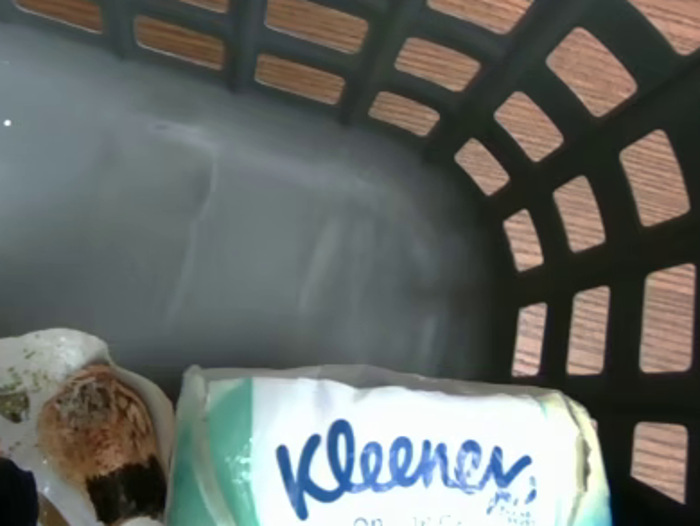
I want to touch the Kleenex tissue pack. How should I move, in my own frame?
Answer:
10 millimeters to the right; 25 millimeters up; 24 millimeters back
